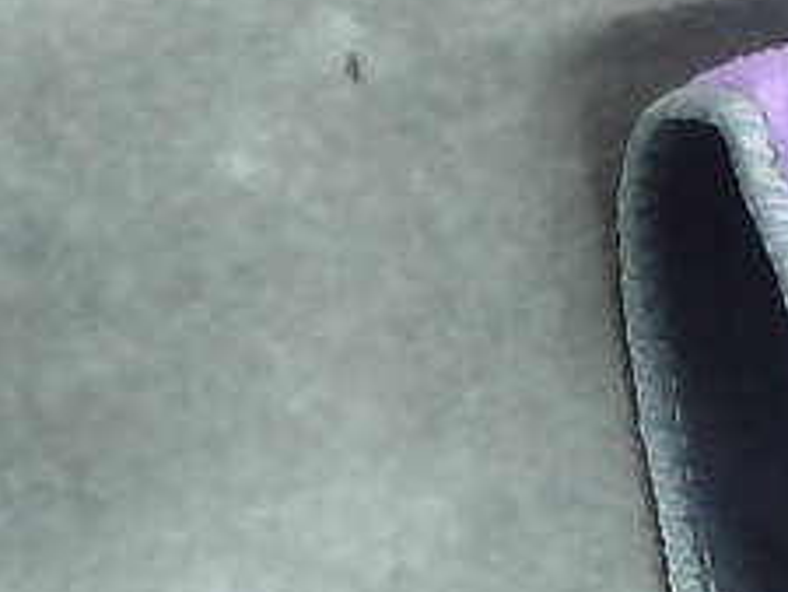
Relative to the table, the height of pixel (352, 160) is 0 millimeters.
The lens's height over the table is 205 millimeters.
